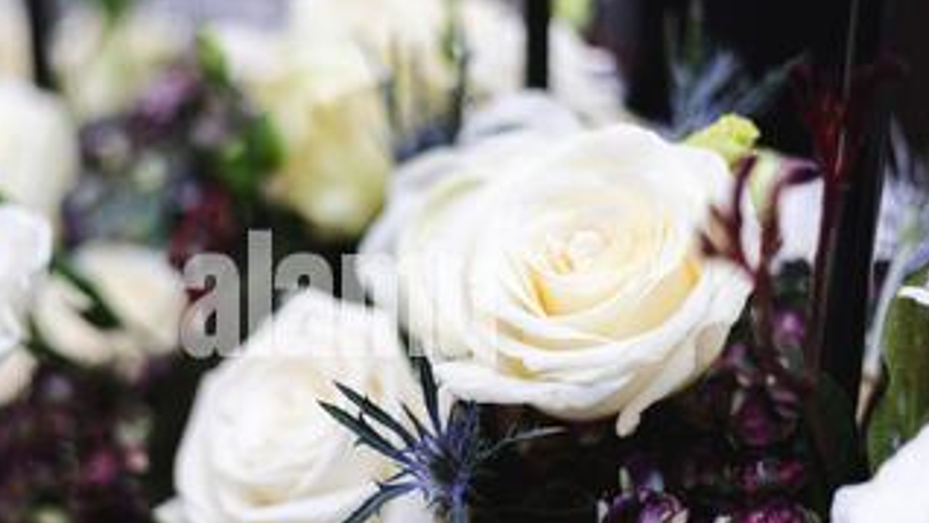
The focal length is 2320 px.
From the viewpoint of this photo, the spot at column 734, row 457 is 532 mm away.
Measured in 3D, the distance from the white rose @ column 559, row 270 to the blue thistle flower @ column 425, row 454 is 53 mm.
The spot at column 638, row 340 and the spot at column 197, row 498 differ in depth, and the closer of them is the spot at column 638, row 340.
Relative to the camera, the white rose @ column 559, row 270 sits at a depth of 538 mm.
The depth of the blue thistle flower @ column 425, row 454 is 531 mm.
